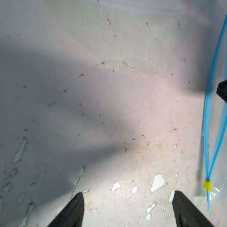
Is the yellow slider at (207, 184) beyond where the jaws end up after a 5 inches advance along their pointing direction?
no

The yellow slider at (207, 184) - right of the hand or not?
yes

